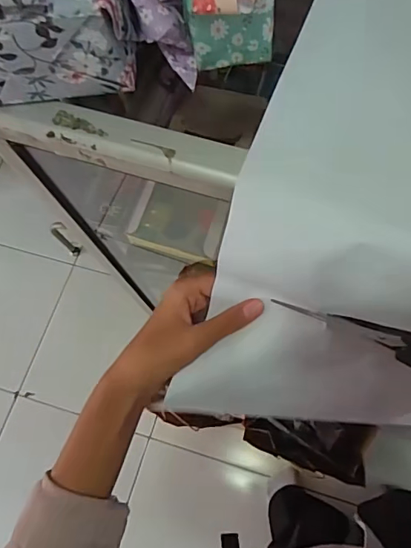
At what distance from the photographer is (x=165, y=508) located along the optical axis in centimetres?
130.3

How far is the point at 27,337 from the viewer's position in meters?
1.536

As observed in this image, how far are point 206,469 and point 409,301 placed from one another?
1.154 metres

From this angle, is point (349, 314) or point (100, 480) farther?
point (100, 480)

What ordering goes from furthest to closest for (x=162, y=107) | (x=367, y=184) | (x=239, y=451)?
(x=239, y=451) → (x=162, y=107) → (x=367, y=184)

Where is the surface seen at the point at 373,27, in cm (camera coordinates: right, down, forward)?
(13.1, -19.2, 34.6)

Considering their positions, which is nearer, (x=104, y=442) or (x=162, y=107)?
(x=104, y=442)

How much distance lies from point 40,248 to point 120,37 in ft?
4.635

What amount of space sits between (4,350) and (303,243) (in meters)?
1.389

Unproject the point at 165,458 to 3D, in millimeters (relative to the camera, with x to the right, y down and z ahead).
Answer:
(-104, 492, 1321)

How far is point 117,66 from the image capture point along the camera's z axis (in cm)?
32.3

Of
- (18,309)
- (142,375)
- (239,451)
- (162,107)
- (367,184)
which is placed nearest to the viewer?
(367,184)

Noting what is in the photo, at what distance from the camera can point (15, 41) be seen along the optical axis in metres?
0.297

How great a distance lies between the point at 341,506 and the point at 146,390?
983 mm

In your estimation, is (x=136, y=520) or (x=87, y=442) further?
(x=136, y=520)

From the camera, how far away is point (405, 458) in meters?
1.198

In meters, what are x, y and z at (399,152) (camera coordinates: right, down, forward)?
(0.138, -0.086, 0.320)

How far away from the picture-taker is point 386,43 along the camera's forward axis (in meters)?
0.344

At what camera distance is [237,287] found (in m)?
0.346

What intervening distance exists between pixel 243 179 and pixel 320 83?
100 millimetres

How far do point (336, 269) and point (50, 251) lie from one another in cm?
145.0

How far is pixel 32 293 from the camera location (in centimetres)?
154.6

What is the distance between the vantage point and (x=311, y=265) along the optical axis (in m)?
0.322
